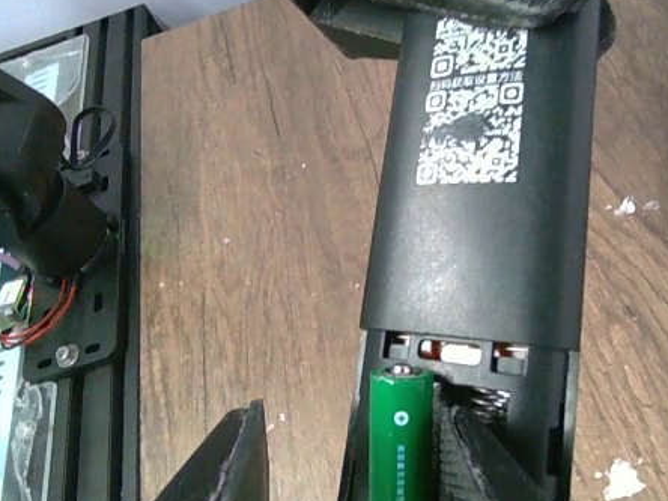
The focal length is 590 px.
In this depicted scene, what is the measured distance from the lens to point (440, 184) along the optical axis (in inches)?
4.07

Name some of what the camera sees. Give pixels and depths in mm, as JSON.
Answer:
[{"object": "green battery", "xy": [399, 488], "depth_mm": 90}, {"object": "remote", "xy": [485, 170], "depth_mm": 99}]

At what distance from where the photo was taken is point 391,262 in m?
0.105

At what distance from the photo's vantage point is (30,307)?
0.430 m

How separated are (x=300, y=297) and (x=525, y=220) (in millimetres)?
300

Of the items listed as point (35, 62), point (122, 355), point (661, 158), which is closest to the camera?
point (661, 158)

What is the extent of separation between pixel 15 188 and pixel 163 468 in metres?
0.183

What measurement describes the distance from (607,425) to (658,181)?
0.159 m

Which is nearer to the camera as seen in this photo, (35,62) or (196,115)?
(196,115)

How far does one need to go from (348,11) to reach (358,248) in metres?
0.251

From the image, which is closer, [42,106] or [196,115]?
[42,106]

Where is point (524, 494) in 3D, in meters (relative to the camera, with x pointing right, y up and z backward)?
(0.021, -0.027, -0.064)

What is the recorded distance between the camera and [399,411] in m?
0.090

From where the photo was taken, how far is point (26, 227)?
1.213ft

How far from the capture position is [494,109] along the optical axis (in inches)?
4.00

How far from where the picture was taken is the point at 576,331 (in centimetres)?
9.3

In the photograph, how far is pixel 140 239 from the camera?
453 mm

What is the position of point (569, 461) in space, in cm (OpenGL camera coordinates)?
(3.7, -3.3, -9.0)
